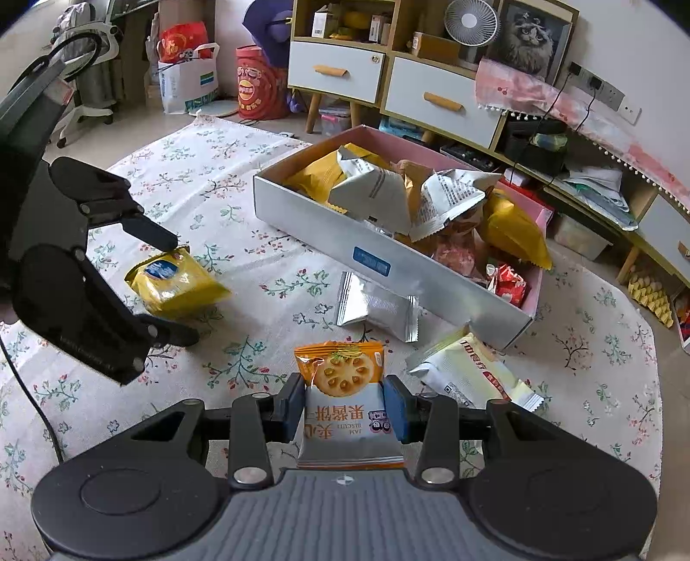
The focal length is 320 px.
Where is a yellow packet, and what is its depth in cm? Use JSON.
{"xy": [171, 283], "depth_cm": 20.2}
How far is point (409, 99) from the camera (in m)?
0.85
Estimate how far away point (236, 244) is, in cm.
27.4
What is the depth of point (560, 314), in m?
0.27
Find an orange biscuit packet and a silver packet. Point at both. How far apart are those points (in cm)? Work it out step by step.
Orange biscuit packet: pixel (348, 431), depth ≈ 13.2 cm
Silver packet: pixel (362, 300), depth ≈ 22.3 cm
Difference in the image plane ≈ 5.8 cm
Depth difference = 22.3 - 13.2 = 9.1 cm
Total distance = sqrt(difference in the image plane^2 + depth difference^2) = sqrt(5.8^2 + 9.1^2) = 10.8 cm
